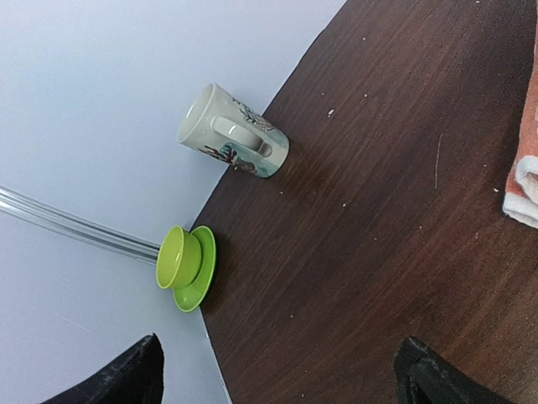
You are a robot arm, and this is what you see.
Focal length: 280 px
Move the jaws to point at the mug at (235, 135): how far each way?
You'd go 0.047 metres to the left and 0.038 metres up.
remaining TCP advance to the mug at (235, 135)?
Still 0.238 metres.
